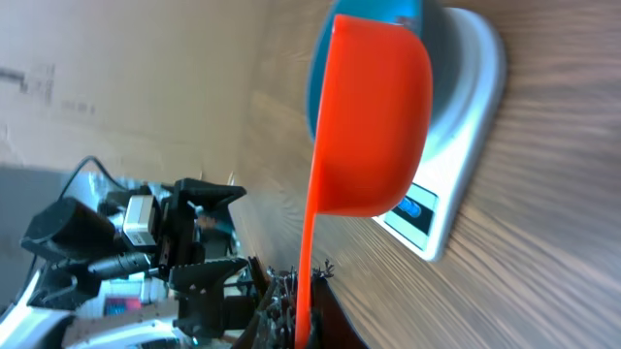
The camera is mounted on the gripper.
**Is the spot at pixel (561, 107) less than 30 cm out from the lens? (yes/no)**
Yes

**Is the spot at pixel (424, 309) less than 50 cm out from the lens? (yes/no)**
Yes

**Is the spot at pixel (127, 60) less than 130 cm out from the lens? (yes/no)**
Yes

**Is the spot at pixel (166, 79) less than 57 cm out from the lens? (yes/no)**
No

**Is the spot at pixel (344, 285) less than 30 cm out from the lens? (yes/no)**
No

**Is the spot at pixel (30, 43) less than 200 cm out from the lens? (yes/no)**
Yes

